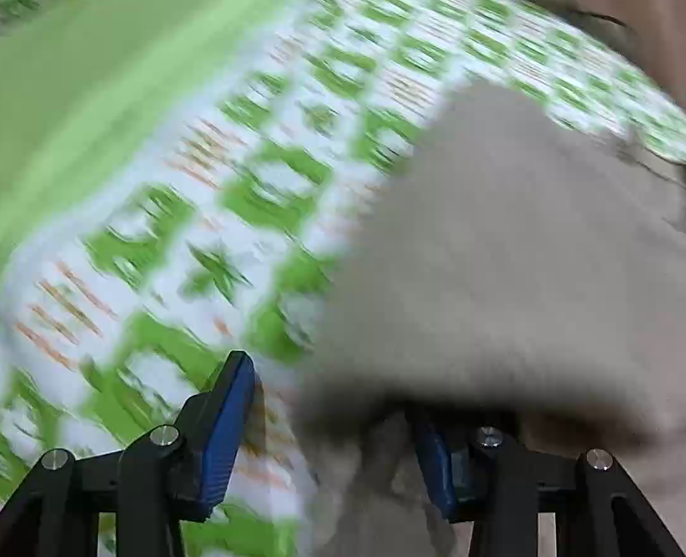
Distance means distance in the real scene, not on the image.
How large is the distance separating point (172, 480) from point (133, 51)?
267 mm

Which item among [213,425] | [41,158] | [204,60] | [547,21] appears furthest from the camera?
[547,21]

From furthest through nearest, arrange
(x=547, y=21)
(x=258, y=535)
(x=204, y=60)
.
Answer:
(x=547, y=21), (x=204, y=60), (x=258, y=535)

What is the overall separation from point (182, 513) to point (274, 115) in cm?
19.8

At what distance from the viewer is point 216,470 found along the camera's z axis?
0.076 m

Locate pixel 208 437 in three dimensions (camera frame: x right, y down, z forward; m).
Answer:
(-0.031, 0.037, 0.080)

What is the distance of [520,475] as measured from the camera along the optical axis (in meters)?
0.066

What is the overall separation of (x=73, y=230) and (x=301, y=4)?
0.238m

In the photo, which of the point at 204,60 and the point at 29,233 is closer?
the point at 29,233

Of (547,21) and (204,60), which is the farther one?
(547,21)

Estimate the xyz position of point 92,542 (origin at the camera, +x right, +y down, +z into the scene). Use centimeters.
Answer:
(-5.3, 5.8, 5.6)

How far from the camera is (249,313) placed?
15.1 centimetres

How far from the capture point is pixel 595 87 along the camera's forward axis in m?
0.275

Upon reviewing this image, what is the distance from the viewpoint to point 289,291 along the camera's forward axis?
0.160 meters

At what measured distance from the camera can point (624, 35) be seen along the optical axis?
297 millimetres

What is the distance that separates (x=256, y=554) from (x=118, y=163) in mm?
190

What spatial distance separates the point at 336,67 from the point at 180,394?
213 millimetres

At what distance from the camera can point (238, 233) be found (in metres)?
0.169

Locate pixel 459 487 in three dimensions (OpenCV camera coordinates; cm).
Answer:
(2.5, 4.5, 7.2)

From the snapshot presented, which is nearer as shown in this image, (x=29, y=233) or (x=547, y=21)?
(x=29, y=233)

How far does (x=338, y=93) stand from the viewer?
8.61 inches

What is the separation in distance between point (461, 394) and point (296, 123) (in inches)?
6.61

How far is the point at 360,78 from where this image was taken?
0.747ft
